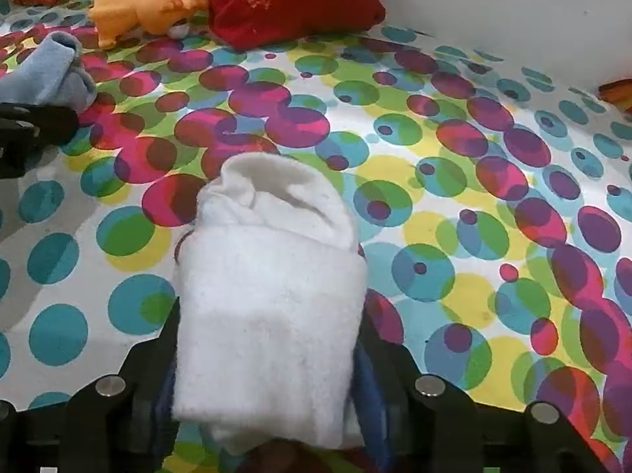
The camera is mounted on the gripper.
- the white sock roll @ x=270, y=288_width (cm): 4.2
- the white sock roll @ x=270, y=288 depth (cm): 8.6
